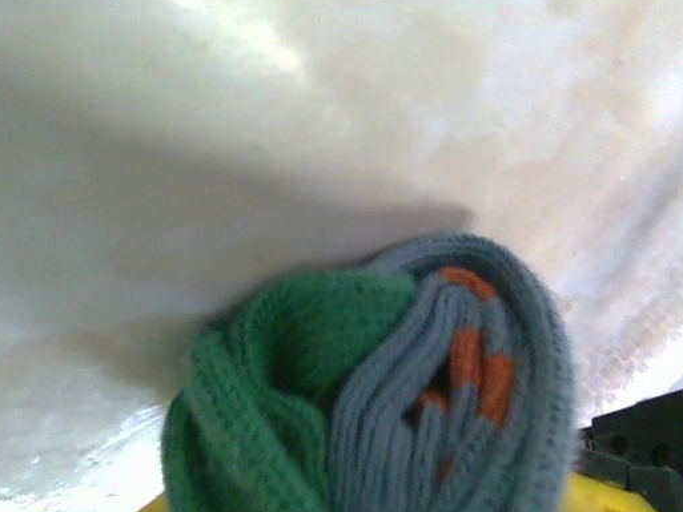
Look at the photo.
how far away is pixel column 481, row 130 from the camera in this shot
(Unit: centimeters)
Approx. 7.0 cm.
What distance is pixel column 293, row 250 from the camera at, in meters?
Approx. 0.065 m.
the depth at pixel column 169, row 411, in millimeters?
Approx. 68 mm.
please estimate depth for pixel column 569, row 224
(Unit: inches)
Approx. 4.2 in.
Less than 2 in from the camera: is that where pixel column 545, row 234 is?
No.
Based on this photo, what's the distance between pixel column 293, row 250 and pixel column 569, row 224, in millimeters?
Approx. 68 mm.
